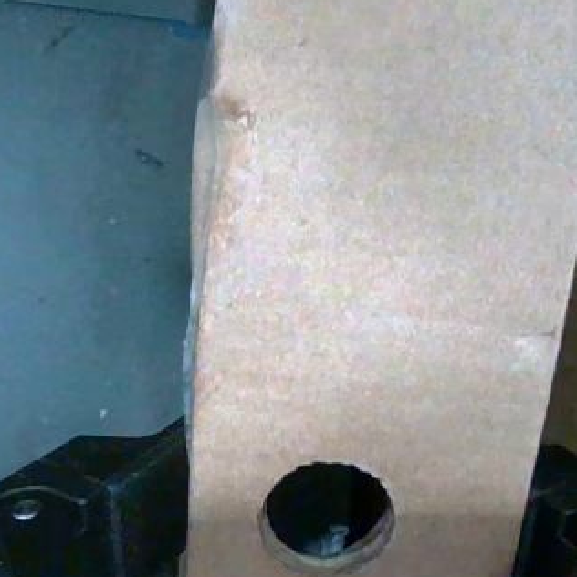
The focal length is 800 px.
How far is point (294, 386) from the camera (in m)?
0.114
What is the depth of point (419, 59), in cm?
10.4
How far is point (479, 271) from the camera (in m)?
0.110
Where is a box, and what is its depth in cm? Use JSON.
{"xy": [398, 262], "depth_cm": 11.0}
